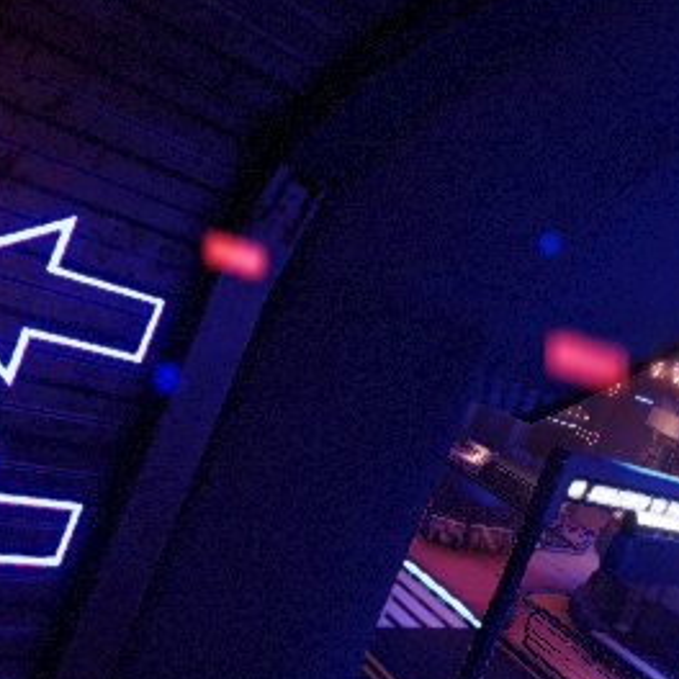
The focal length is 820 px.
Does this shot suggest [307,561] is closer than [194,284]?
No

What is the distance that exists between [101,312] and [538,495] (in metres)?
7.10

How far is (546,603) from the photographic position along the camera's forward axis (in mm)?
28479

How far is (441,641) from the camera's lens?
22505 millimetres

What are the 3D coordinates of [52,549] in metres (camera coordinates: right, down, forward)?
(-1.79, 1.30, 5.37)

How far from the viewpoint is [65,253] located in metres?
4.82

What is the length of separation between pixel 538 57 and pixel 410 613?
20836mm

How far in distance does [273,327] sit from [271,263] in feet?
2.31

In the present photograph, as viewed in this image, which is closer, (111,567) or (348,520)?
(111,567)

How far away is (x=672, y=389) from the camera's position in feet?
90.1

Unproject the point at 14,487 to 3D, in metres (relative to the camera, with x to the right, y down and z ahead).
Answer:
(-1.93, 0.87, 5.11)

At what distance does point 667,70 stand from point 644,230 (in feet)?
11.8

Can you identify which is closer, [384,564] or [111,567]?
[111,567]

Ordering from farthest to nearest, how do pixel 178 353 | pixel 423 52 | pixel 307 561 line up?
pixel 307 561 → pixel 178 353 → pixel 423 52

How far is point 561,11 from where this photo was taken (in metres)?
3.88

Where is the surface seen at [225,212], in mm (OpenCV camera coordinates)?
(-707, -819, 5216)

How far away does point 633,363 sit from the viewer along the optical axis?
11.5m

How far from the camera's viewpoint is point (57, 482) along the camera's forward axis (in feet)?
17.2

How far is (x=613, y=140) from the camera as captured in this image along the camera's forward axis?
574 centimetres

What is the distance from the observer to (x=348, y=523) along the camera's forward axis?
6838 millimetres

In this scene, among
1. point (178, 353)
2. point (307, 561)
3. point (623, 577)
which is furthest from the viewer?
point (623, 577)

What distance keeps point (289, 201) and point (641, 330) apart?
7.01m

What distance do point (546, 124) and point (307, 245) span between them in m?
1.84
